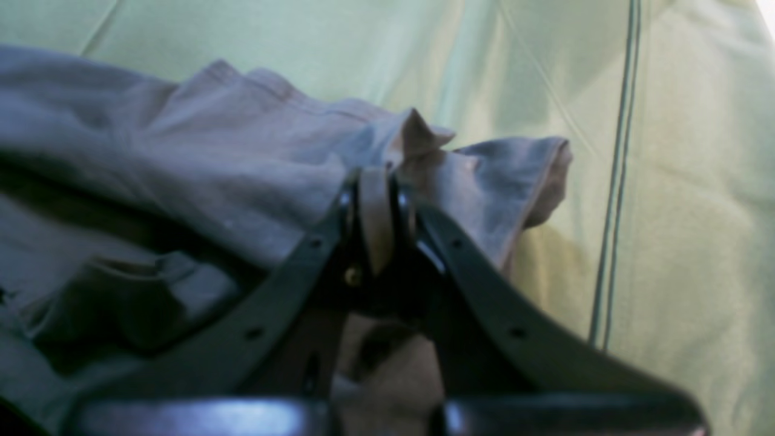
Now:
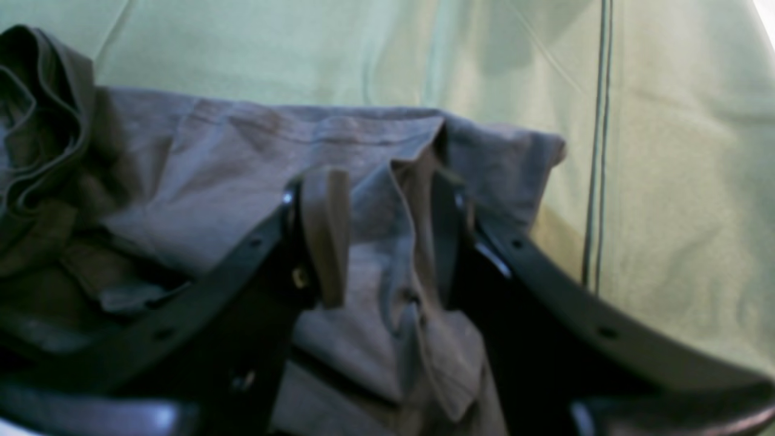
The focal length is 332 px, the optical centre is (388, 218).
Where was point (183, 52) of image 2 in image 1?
[172, 69]
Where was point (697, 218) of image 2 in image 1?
[708, 311]
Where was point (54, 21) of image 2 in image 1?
[35, 19]
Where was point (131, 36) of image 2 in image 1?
[117, 44]
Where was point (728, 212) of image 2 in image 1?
[741, 307]
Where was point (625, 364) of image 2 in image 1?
on the gripper
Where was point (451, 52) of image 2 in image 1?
[464, 99]
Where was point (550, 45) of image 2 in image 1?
[568, 101]
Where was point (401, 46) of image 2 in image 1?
[410, 86]
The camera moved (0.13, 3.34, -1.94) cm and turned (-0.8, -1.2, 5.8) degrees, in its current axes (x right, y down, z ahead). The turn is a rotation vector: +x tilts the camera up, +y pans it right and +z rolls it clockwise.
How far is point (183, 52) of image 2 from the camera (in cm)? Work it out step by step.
In image 1: (172, 69)
Lens distortion: small
With the camera's turn undone = (172, 69) rotated by (0.8, 1.2, -5.8) degrees = (167, 88)
Disparity in y = 88 - 52 = 36 px
Pixels from centre = 88 - 218 = -130 px
Depth = (focal length * move down - pixels from centre * move ahead) / disparity = (332 * 3.34 - (-130) * (-1.94)) / 36 = (1108.88 - 252.2) / 36 = 856.68 / 36 = 23.8 cm
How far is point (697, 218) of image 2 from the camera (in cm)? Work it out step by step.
In image 1: (708, 311)
Lens distortion: small
With the camera's turn undone = (708, 311) rotated by (0.8, 1.2, -5.8) degrees = (728, 274)
Disparity in y = 274 - 218 = 56 px
Pixels from centre = 274 - 218 = 56 px
Depth = (focal length * move down - pixels from centre * move ahead) / disparity = (332 * 3.34 - 56 * (-1.94)) / 56 = (1108.88 - (-108.64)) / 56 = 1217.52 / 56 = 21.7 cm
